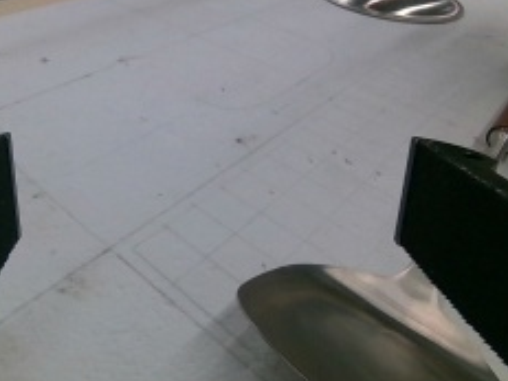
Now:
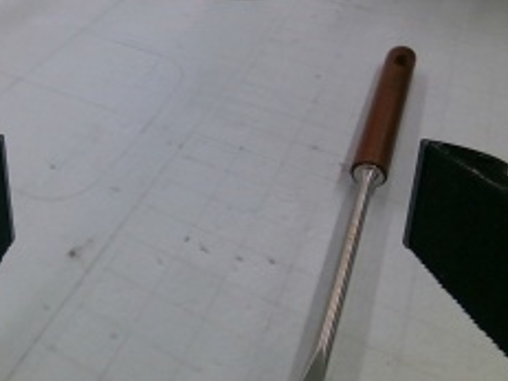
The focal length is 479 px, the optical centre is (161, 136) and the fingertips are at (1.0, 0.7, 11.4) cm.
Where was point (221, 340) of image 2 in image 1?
[360, 214]
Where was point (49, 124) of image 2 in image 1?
[220, 65]
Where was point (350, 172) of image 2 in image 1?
[485, 139]
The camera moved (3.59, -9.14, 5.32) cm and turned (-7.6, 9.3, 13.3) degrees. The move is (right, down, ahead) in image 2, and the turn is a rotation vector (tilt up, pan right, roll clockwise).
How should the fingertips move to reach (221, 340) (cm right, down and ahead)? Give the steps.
Same point in image 1: (360, 214)
Lens distortion: small
Without the rotation = (360, 214) rotated by (7.6, -9.3, -13.3) degrees = (278, 112)
Disparity in y = 112 - 340 = -228 px
Pixels from centre = 112 - 136 = -24 px
Depth = (focal length × move down - pixels from centre × move ahead) / disparity = (479 × (-9.14) - (-24) × 5.32) / (-228) = (-4378.06 - (-127.68)) / (-228) = -4250.38 / (-228) = 18.6 cm
Right of the camera = (x - centre x) × depth / focal length = (221 - 161) × 18.6 / 479 = 2.3 cm
Down from the camera = (y - centre y) × depth / focal length = (340 - 136) × 18.6 / 479 = 7.9 cm
Offset = (right, down, depth) - fingertips = (2.3, 7.9, 18.6) - (1.0, 0.7, 11.4) = (1.3, 7.2, 7.2) cm
Is that point where the fingertips would close? no
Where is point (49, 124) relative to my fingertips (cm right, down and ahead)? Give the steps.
Same point in image 1: (220, 65)
Lens distortion: small
Without the rotation = (220, 65) rotated by (7.6, -9.3, -13.3) degrees = (117, -4)
Disparity in y = -4 - 124 = -128 px
Pixels from centre = -4 - 136 = -140 px
Depth = (focal length × move down - pixels from centre × move ahead) / disparity = (479 × (-9.14) - (-140) × 5.32) / (-128) = (-4378.06 - (-744.8)) / (-128) = -3633.26 / (-128) = 28.4 cm
Right of the camera = (x - centre x) × depth / focal length = (49 - 161) × 28.4 / 479 = -6.6 cm
Down from the camera = (y - centre y) × depth / focal length = (124 - 136) × 28.4 / 479 = -0.7 cm
Offset = (right, down, depth) - fingertips = (-6.6, -0.7, 28.4) - (1.0, 0.7, 11.4) = (-7.6, -1.4, 17.0) cm
Is that point where the fingertips would close? no
